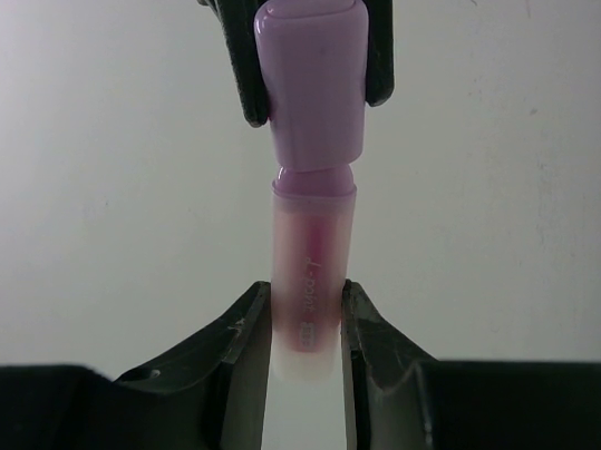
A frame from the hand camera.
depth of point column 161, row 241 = 73.6cm
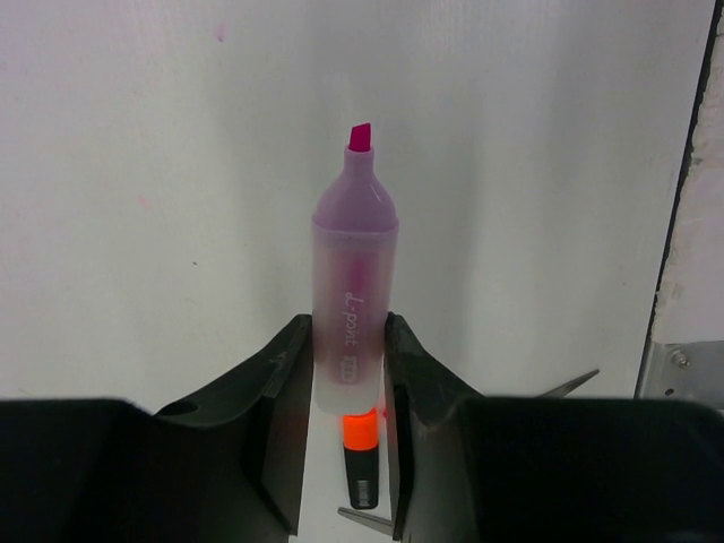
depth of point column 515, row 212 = 27.3cm
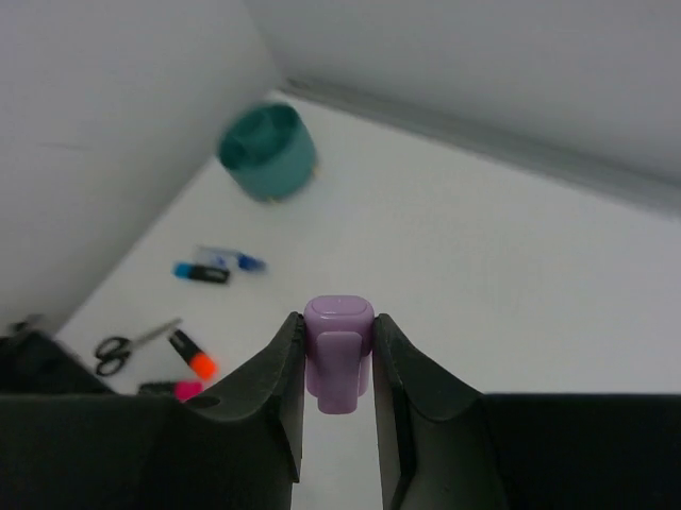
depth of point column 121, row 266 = 76.1cm
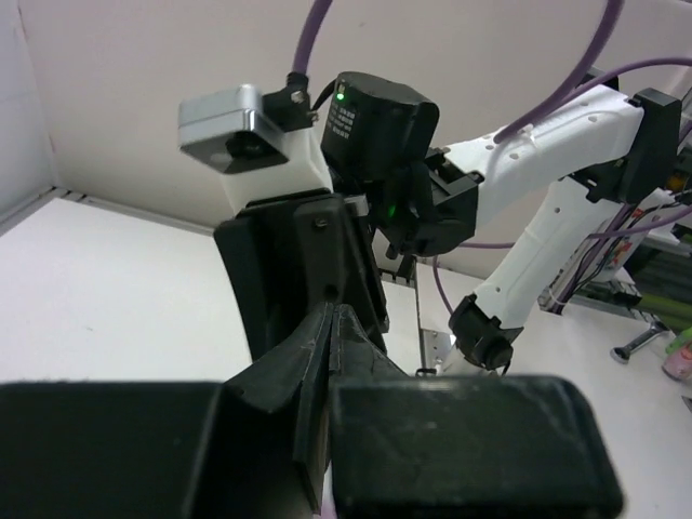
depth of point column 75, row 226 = 71.6cm
